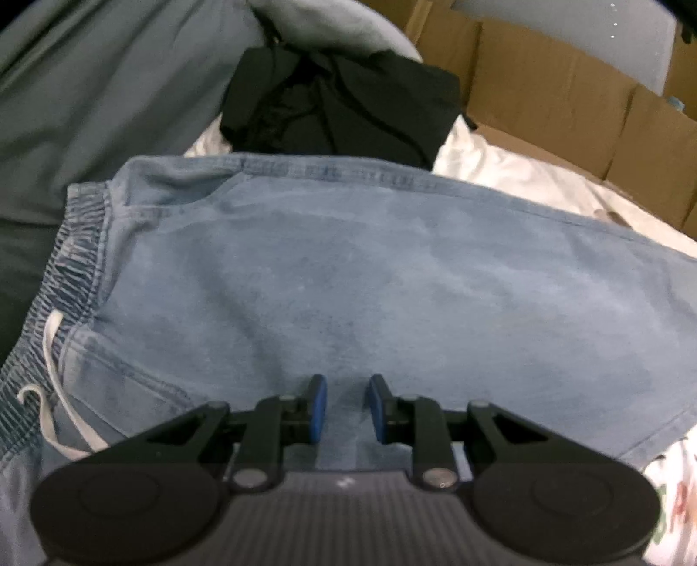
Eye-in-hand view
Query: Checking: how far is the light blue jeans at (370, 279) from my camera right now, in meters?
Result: 0.196 m or so.
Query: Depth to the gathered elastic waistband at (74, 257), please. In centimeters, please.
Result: Close to 17.1 cm.
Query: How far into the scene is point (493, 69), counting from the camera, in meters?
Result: It's 0.404 m away.
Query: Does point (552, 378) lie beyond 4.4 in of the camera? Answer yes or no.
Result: Yes
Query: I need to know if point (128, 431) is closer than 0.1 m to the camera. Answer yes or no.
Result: No
